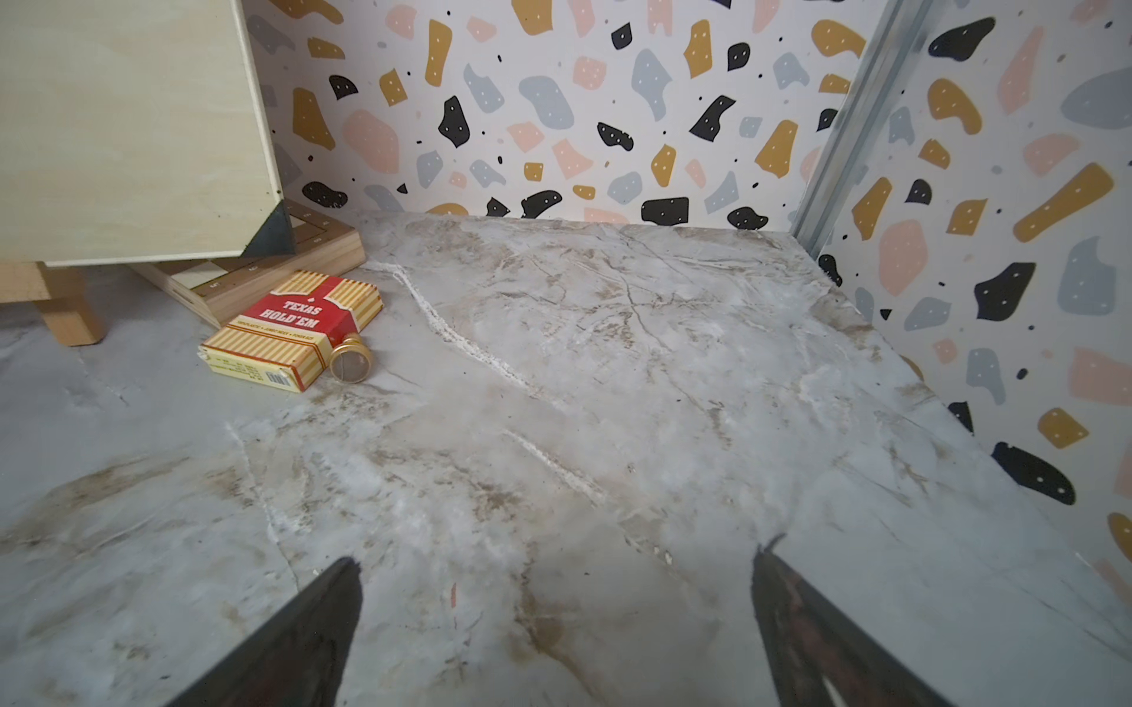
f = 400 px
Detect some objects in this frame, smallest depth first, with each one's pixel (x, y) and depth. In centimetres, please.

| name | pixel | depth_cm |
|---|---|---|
| small gold cylinder | [351, 361] | 24.5 |
| red yellow card box | [286, 340] | 25.0 |
| wooden board | [218, 290] | 26.6 |

